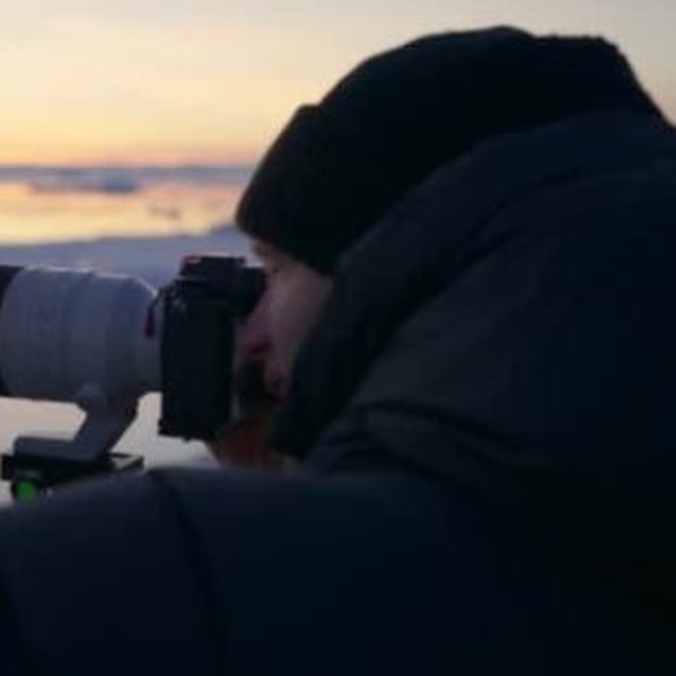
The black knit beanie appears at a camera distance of 117.6 cm.
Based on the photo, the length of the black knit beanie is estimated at 21.7 cm.
